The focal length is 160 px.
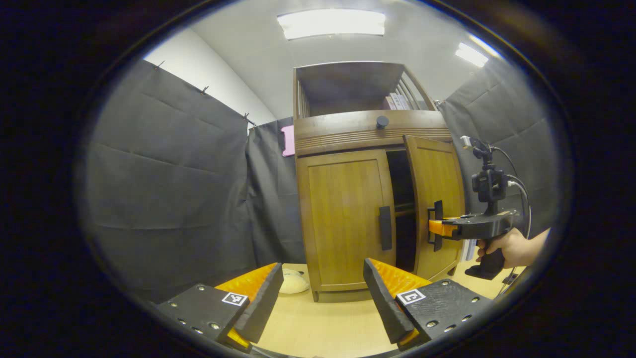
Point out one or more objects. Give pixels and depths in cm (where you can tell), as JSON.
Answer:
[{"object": "soft toy", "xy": [293, 283]}, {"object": "worktop", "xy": [323, 323]}, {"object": "shoe cabinet", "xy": [348, 219], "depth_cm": 39.8}]

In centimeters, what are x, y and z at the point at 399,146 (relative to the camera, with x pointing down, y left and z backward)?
(-11.2, -23.1, -39.6)

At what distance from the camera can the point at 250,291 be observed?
78 mm

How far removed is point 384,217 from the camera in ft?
1.199

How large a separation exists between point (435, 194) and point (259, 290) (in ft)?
1.374

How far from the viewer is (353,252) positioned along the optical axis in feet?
1.265

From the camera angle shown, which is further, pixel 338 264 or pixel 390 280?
pixel 338 264

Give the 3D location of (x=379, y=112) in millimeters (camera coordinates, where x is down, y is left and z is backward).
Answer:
(-236, -188, -411)

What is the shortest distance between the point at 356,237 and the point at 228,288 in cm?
36.5

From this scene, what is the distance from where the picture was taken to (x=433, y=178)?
1.074ft

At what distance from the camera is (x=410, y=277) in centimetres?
8.3

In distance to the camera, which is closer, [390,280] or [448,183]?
[390,280]

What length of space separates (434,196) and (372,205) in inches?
6.62

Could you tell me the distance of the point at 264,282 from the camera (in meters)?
0.094

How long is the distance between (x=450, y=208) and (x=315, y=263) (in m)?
0.420

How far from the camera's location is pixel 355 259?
1.251ft

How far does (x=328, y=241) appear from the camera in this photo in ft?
1.313
